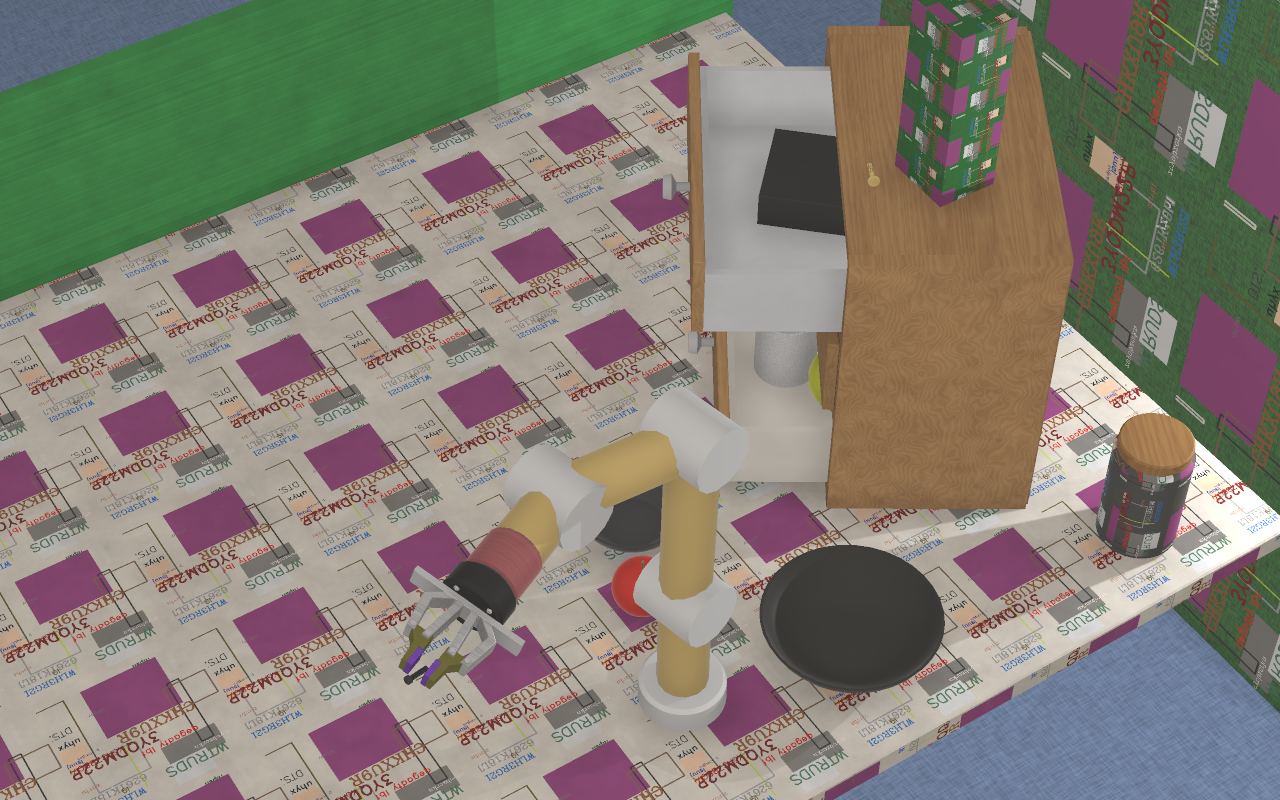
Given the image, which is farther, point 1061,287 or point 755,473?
point 755,473

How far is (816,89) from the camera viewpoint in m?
2.52

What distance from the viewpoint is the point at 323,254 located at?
277.1 centimetres

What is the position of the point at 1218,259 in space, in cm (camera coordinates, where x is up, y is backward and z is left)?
(17.4, -287.6, -71.8)

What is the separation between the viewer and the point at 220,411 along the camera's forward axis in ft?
8.51

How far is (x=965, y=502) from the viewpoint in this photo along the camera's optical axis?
98.05 inches

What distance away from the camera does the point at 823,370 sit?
94.50 inches

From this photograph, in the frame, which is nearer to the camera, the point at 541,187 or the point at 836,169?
the point at 836,169

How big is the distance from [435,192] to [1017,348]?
2.777 ft

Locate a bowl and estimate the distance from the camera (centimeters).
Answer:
[852, 618], 239.0 centimeters

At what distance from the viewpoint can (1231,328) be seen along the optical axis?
2.91 metres

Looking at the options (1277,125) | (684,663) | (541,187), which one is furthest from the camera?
(541,187)

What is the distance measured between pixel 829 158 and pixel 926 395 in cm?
28.1

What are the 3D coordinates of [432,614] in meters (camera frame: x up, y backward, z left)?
(-0.222, -2.396, 0.214)

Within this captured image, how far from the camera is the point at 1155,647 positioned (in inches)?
127.38

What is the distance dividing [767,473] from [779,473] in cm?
1.3

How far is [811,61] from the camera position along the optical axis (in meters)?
4.13

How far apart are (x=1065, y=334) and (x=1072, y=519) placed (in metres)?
0.28
